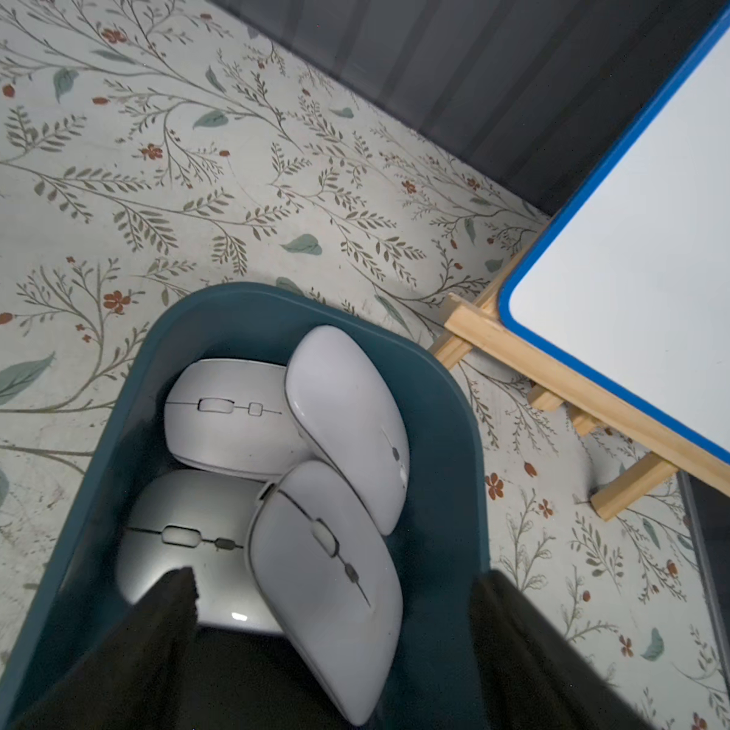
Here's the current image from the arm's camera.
Estimate how far the storage box @ (236, 320) sits to the left or right of the gripper tips.
(A) right: 52 millimetres
(B) left: 52 millimetres
B
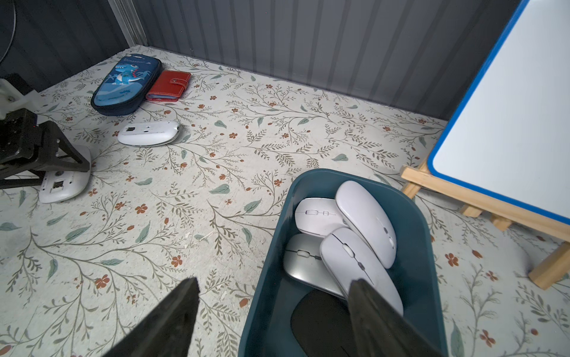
Estimate how far the storage box @ (268, 339) sits to the left or right of the gripper tips. Use mm.
Left: 10 millimetres.
